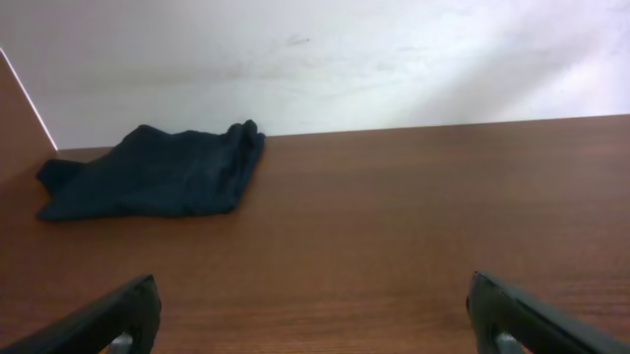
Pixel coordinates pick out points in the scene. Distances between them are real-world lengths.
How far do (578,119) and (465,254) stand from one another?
18.28 inches

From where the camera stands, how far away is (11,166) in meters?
0.58

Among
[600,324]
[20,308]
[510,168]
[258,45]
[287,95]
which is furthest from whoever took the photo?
[287,95]

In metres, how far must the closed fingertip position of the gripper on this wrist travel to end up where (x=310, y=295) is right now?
0.22

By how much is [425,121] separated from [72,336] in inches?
24.56

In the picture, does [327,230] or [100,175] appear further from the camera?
[100,175]

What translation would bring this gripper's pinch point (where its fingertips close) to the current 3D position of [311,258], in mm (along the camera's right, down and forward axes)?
(-4, 54, 252)

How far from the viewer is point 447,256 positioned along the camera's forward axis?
13.08 inches

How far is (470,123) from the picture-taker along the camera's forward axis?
613 mm

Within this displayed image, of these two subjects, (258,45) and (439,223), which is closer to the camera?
(439,223)

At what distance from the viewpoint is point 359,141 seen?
0.59 metres

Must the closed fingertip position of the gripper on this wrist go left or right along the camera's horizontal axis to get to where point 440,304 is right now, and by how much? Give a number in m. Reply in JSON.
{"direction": "right", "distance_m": 0.112}

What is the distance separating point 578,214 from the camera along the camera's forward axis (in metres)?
0.37

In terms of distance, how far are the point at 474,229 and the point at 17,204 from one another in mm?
661

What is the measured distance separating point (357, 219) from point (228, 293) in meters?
0.17

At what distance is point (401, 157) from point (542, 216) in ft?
0.69

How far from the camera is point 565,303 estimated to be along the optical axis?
0.27 meters

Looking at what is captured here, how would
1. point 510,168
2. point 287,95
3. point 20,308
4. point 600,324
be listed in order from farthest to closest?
point 287,95 > point 510,168 > point 20,308 > point 600,324

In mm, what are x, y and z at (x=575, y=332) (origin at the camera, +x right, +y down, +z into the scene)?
(49, 29, 60)

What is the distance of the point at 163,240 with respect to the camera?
39.2cm

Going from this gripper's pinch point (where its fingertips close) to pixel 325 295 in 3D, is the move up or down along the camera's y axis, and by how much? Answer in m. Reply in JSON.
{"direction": "down", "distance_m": 0.078}

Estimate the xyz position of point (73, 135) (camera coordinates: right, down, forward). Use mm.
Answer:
(-499, -87, 649)

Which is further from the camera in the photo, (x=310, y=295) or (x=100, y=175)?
(x=100, y=175)

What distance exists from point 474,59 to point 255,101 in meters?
0.40

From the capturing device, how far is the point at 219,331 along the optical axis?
0.28 meters

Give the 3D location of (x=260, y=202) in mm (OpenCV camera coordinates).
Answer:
(-78, 34, 446)

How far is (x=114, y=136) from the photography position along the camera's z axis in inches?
25.48
